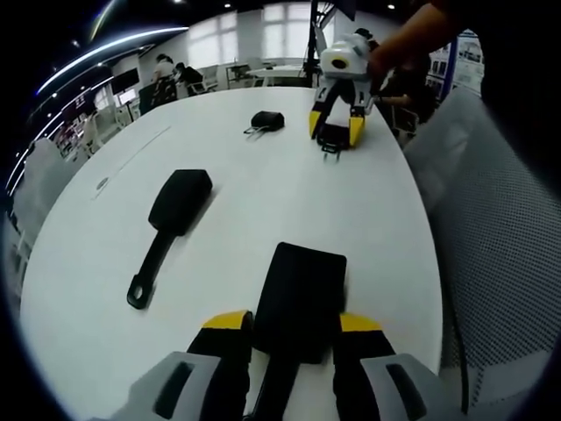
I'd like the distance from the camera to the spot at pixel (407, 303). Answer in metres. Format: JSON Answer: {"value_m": 0.121}
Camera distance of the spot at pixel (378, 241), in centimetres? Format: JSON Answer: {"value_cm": 15.9}
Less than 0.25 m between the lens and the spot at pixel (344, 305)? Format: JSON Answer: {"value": true}
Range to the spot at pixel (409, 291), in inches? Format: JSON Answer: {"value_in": 5.0}
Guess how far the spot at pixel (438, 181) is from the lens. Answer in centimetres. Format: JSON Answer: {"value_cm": 18.5}
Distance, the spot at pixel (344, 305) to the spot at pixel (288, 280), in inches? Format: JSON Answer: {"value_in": 2.1}
